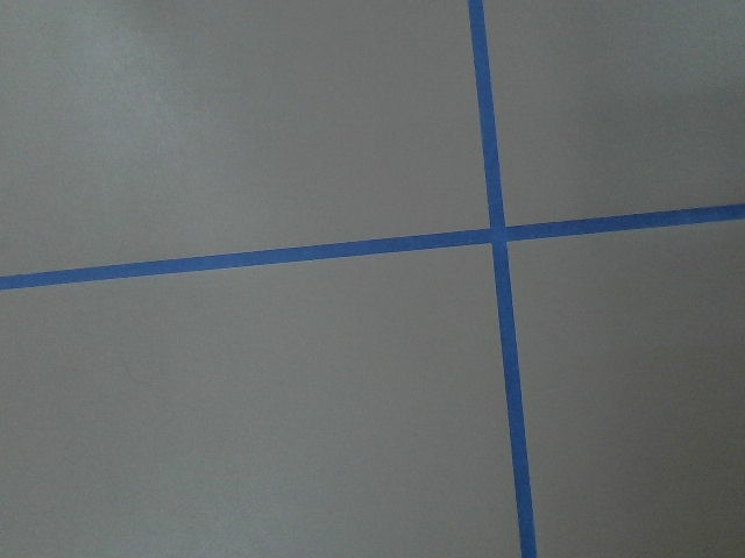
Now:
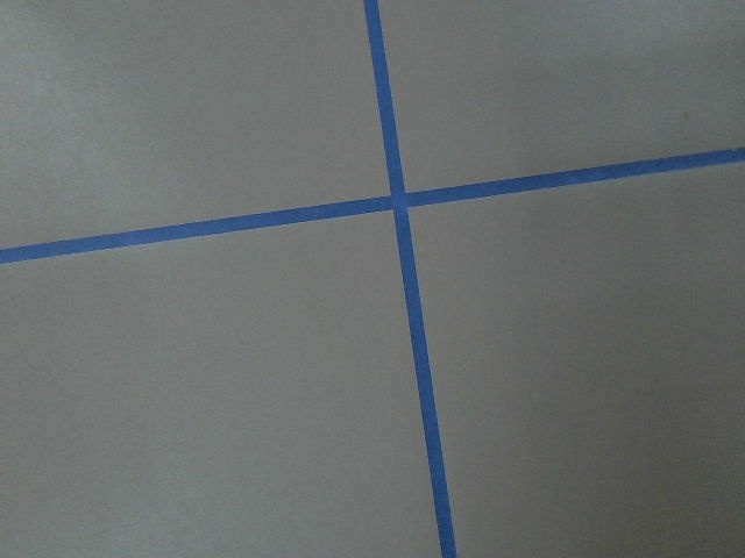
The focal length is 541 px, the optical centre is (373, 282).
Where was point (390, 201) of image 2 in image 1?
[489, 234]
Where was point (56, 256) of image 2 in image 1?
[160, 274]
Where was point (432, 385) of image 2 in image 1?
[524, 423]
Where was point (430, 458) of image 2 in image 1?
[518, 497]
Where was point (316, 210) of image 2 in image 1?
[413, 241]
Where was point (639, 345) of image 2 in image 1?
out of view
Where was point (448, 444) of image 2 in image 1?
[538, 484]
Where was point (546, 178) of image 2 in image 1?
[655, 216]
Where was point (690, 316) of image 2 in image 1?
out of view
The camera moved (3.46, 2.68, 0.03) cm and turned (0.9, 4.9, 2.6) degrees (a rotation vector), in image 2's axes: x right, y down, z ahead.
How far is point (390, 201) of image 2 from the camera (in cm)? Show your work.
Match in image 1: (489, 234)
Lens distortion: small
Corrected for the turn = (489, 234) rotated by (-0.9, -4.9, -2.6) degrees = (439, 239)
Disparity in x = 439 - 390 = 49 px
Pixels from centre = 439 - 373 = 66 px
Depth = (focal length * move right - pixels from centre * move ahead) / disparity = (541 * 3.46 - 66 * 0.03) / 49 = (1871.86 - 1.98) / 49 = 1869.88 / 49 = 38.2 cm
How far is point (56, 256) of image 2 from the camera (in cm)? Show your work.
Match in image 1: (160, 274)
Lens distortion: small
Corrected for the turn = (160, 274) rotated by (-0.9, -4.9, -2.6) degrees = (105, 293)
Disparity in x = 105 - 56 = 49 px
Pixels from centre = 105 - 373 = -268 px
Depth = (focal length * move right - pixels from centre * move ahead) / disparity = (541 * 3.46 - (-268) * 0.03) / 49 = (1871.86 - (-8.04)) / 49 = 1879.9 / 49 = 38.4 cm
